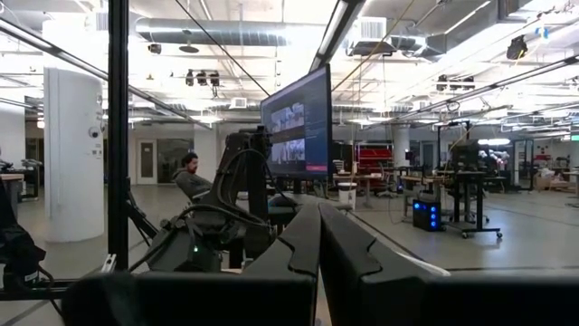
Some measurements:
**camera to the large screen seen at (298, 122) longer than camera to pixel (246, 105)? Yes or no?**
No.

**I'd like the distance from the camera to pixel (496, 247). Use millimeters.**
Close to 3704 millimeters.

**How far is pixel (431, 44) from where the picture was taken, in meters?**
Estimated at 3.972 meters.

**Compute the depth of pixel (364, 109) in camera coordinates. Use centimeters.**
It's 590.6 centimeters away.

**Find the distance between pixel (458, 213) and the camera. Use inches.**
That's 180.1 inches.

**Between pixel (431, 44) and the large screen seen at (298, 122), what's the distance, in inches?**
Just about 142.1 inches.

